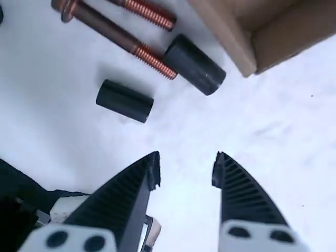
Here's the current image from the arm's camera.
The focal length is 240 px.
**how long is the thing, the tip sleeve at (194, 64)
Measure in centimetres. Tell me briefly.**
Looks like 3.5 centimetres.

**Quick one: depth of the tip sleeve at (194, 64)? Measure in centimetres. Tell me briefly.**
About 12.7 centimetres.

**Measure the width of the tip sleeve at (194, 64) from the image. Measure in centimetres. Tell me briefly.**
Around 1.7 centimetres, I'd say.

